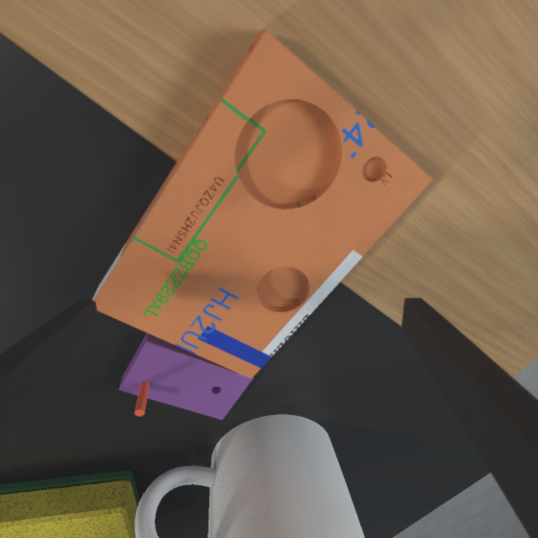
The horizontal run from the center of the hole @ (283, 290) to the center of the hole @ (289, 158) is 6.0 cm.
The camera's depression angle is 59 degrees.
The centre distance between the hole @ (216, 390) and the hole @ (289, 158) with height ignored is 13.2 cm.
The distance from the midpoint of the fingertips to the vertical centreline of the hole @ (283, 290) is 2.5 cm.
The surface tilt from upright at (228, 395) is 90 degrees.
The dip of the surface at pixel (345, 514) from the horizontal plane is 88 degrees.
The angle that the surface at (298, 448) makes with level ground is 88 degrees.
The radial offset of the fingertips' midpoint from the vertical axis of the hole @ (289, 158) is 4.7 cm.
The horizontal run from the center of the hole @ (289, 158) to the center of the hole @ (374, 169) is 3.5 cm.
